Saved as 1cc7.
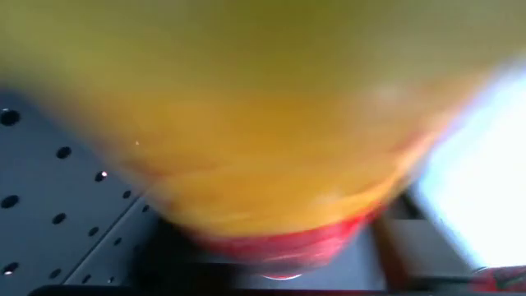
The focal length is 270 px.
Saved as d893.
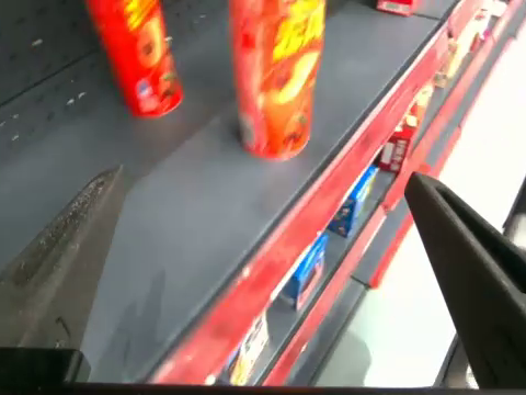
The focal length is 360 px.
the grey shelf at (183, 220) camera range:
0.33 m
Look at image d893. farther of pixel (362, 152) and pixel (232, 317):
pixel (362, 152)
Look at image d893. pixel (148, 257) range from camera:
0.31 m
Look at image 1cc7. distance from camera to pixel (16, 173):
0.10 m
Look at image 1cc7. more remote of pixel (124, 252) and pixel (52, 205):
pixel (124, 252)
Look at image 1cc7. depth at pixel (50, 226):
0.12 m
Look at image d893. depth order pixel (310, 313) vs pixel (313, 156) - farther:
pixel (310, 313)
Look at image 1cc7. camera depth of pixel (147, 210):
0.17 m
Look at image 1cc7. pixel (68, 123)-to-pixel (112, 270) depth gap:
0.06 m
